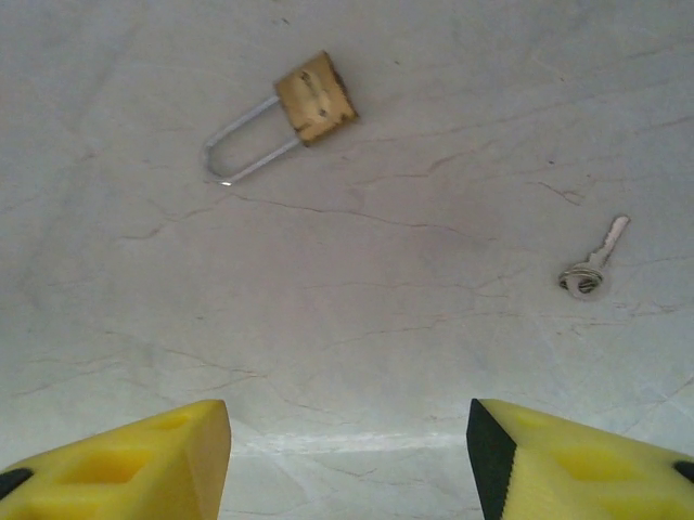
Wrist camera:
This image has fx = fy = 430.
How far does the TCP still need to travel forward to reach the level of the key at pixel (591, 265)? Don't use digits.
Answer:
eight centimetres
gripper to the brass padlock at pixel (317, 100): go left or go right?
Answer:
left
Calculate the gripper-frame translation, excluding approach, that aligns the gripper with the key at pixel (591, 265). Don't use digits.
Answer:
nine centimetres right / zero centimetres up
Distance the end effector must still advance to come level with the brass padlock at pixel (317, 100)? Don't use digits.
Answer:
eleven centimetres
